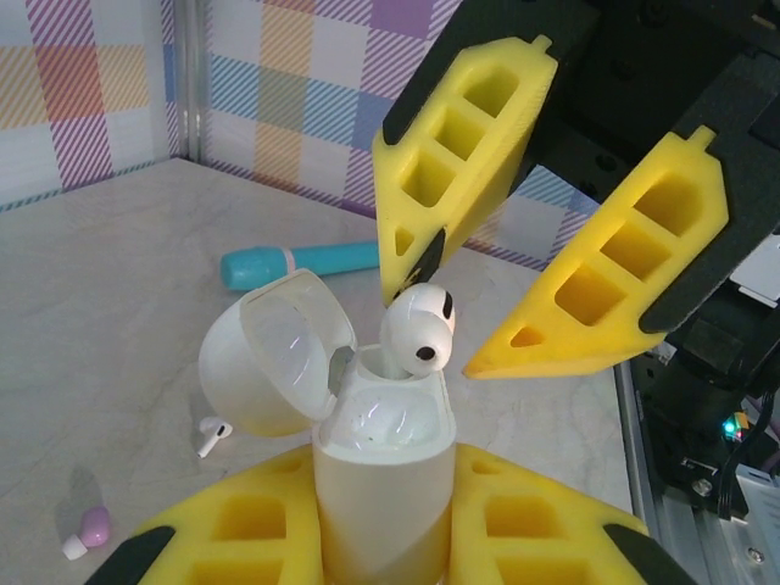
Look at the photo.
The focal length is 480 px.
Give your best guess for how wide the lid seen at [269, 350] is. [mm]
20 mm.
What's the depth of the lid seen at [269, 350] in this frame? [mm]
63 mm.
